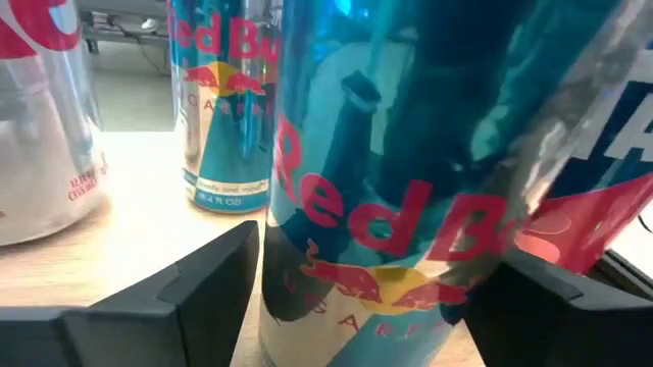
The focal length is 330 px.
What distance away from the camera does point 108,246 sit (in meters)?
0.131

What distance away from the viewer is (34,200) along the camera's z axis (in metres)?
0.112

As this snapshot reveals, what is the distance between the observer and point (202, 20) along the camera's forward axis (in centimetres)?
11.0

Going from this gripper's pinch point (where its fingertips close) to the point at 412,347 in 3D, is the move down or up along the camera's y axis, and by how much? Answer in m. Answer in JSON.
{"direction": "down", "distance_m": 0.019}

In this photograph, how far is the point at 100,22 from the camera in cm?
247.9

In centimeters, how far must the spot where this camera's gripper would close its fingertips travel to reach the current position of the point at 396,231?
5.3

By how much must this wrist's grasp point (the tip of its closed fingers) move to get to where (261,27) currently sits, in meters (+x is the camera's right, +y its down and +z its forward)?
(-0.032, -0.072, 0.004)

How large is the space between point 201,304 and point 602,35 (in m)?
0.078

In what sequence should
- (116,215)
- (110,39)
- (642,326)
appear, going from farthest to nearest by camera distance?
(110,39) → (116,215) → (642,326)

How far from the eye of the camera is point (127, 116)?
6.348 feet

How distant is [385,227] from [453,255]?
0.015 metres

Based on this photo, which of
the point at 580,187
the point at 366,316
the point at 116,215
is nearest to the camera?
the point at 366,316

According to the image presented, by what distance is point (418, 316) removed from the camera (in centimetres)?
6.9

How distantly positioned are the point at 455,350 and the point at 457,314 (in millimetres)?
57

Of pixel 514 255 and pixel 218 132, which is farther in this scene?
pixel 218 132

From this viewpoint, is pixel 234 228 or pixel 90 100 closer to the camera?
pixel 234 228

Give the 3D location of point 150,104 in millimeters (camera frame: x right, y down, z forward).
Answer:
(-1119, -497, 2108)

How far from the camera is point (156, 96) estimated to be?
221.4cm

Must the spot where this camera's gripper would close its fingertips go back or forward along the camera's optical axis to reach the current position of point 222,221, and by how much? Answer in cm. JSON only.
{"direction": "forward", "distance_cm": 4.5}

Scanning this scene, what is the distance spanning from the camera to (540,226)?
0.332ft

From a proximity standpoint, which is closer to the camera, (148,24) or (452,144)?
(452,144)

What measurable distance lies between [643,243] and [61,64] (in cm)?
42.8

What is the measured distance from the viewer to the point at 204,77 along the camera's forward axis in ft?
0.395

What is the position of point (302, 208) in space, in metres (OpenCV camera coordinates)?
(-0.004, 0.005, 0.064)

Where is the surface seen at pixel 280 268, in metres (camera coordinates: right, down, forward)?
(-0.010, 0.020, 0.077)

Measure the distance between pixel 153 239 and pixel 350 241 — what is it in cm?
11.0
